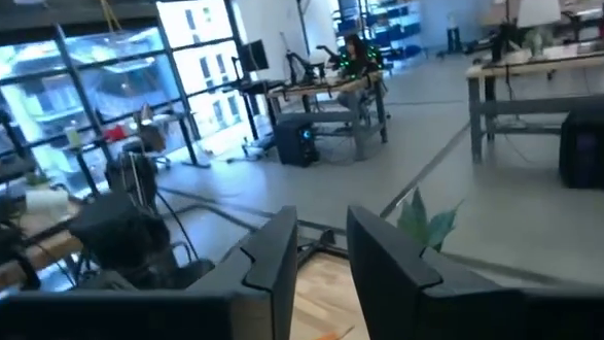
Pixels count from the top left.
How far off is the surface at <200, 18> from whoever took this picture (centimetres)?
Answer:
about 468 centimetres
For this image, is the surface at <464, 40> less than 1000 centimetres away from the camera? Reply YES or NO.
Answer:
YES
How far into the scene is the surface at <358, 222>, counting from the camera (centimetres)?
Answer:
about 9 centimetres
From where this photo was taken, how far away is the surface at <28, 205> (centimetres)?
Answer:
about 144 centimetres
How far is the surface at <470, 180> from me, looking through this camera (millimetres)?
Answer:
about 2604 millimetres
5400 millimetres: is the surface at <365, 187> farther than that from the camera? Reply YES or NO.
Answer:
NO
